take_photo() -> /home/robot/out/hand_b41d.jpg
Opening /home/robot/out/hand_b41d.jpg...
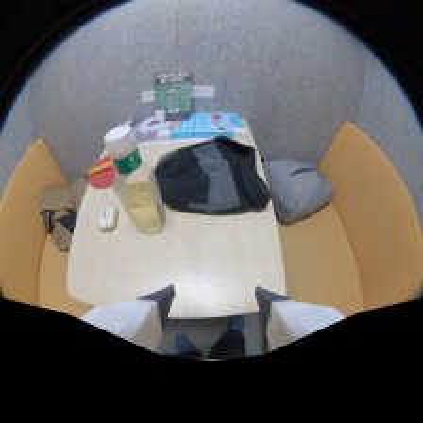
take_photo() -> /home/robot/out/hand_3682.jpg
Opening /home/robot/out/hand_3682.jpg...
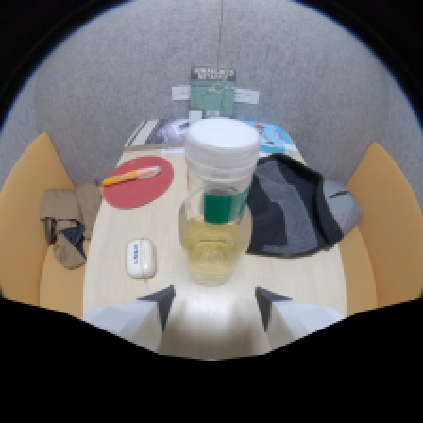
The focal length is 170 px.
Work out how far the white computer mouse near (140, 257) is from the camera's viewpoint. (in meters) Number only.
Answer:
0.210
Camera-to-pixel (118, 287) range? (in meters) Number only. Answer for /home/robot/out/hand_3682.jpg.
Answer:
0.199
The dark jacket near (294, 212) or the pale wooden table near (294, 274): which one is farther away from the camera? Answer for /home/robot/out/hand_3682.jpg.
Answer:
dark jacket
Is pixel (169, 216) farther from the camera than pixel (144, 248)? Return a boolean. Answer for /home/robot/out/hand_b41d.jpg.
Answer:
True
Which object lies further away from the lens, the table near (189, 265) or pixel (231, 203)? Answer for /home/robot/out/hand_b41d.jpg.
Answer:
pixel (231, 203)
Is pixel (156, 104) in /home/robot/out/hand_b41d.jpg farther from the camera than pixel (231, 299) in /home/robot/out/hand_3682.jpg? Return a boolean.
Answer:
True
